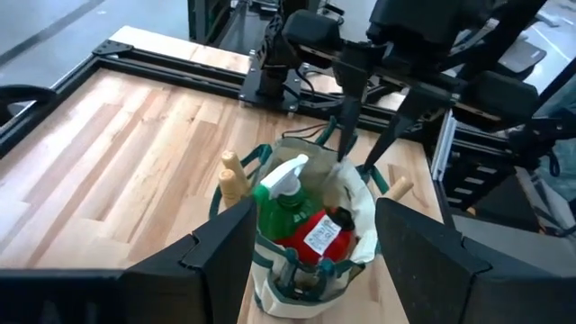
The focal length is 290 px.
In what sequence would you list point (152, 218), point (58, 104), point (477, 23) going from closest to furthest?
point (477, 23) < point (152, 218) < point (58, 104)

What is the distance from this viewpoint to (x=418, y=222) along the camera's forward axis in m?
0.081

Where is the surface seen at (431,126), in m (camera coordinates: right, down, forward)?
(0.311, -0.084, 0.635)

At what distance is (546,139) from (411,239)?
77.5cm

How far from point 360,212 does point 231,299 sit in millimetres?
267

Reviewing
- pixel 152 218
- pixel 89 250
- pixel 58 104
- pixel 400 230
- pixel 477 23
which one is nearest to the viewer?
pixel 400 230

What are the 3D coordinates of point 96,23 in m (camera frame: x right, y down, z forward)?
(-1.574, -1.150, 2.350)

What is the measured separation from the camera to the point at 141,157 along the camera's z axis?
1.613 feet

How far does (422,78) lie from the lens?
224 mm

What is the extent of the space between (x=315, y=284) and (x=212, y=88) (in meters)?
0.491

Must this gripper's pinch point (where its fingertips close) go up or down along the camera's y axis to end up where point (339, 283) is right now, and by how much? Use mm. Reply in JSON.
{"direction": "down", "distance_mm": 102}

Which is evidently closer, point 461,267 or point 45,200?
point 461,267

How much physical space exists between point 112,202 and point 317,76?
1.842ft

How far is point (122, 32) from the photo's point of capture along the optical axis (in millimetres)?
715

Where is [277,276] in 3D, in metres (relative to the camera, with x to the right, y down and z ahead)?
(-0.012, 0.111, 0.289)

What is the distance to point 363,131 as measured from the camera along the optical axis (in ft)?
2.175

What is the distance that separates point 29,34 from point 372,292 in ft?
9.282

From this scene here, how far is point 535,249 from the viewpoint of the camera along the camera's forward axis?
5.488ft

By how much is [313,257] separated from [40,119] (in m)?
0.521

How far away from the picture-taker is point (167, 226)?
16.59 inches

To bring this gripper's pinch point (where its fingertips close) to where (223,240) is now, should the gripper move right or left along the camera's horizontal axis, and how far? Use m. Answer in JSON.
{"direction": "left", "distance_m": 0.026}

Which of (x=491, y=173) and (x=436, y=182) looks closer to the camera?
(x=436, y=182)

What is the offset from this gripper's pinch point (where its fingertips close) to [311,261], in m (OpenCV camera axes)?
(0.012, 0.079, 0.186)

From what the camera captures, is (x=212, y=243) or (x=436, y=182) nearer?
(x=212, y=243)

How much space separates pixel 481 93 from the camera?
202mm

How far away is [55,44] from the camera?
2.071 meters

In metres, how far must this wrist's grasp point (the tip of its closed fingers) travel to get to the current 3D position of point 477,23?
0.176
